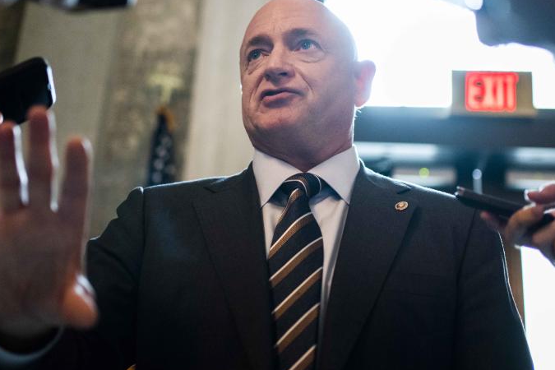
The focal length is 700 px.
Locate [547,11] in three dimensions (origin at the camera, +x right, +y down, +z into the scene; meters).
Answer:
(0.40, -0.26, 1.03)

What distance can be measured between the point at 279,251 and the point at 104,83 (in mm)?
2191

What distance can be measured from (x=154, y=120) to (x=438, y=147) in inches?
53.6

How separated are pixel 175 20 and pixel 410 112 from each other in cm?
126

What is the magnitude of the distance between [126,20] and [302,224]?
2339 millimetres

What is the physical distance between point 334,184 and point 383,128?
1.71 m

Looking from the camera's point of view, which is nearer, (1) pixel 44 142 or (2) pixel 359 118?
(1) pixel 44 142

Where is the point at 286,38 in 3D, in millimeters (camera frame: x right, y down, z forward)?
(25, -401, 1894)

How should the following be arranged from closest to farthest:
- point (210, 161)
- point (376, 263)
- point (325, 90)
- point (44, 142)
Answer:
1. point (44, 142)
2. point (376, 263)
3. point (325, 90)
4. point (210, 161)

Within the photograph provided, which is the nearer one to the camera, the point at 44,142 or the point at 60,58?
the point at 44,142

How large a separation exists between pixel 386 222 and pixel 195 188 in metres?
0.47

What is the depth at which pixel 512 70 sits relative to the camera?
336cm

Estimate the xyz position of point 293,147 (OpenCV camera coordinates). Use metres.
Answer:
(0.04, -0.10, 1.79)

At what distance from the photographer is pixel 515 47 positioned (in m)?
3.27

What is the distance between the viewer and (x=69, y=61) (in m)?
3.44

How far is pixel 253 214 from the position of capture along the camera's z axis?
160cm

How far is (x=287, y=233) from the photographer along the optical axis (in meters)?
1.52

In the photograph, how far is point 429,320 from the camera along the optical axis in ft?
4.73

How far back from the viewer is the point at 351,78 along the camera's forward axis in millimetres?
1967

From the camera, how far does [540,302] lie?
3090mm

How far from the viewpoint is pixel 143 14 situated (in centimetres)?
351

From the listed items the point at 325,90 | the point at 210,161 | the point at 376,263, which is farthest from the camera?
the point at 210,161

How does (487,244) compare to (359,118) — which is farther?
(359,118)
